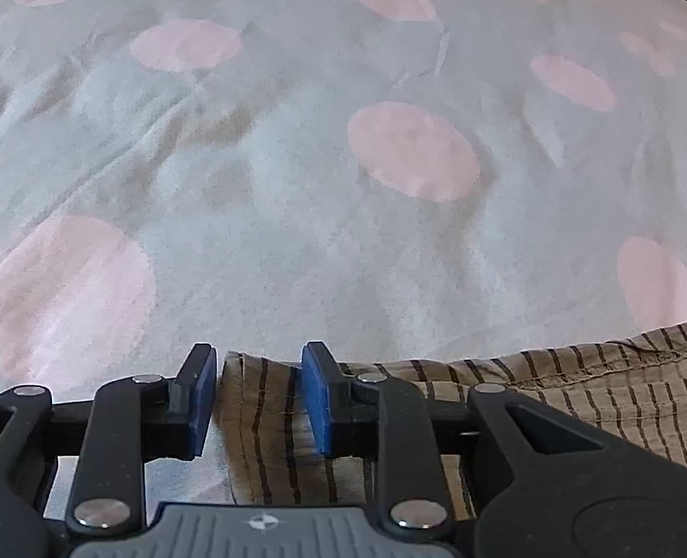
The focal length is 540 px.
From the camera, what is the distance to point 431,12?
0.359 m

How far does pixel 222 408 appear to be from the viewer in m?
0.140

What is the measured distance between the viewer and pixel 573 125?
11.75 inches

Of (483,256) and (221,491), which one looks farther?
(483,256)

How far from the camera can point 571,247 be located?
0.232m

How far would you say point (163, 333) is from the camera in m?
0.166

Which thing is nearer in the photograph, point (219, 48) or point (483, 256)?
point (483, 256)

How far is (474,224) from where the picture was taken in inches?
8.92

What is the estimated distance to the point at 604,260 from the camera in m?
0.231

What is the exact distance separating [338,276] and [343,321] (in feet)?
0.064

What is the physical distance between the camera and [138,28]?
0.279m

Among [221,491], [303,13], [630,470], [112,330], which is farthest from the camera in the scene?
[303,13]

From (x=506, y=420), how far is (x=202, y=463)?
8.5cm

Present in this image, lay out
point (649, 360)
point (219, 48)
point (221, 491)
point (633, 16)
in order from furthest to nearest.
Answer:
1. point (633, 16)
2. point (219, 48)
3. point (649, 360)
4. point (221, 491)

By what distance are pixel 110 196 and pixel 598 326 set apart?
0.206 metres

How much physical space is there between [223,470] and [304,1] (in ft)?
1.020

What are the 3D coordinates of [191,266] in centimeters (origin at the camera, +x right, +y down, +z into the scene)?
(-5.3, -0.4, 18.5)

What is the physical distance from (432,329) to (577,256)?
88mm

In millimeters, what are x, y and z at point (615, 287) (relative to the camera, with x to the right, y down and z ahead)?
(124, 6, 223)

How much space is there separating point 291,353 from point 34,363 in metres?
0.083

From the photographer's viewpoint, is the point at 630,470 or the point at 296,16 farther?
the point at 296,16

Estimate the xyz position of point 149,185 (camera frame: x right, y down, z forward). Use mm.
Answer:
(-77, -37, 203)

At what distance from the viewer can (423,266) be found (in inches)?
8.16
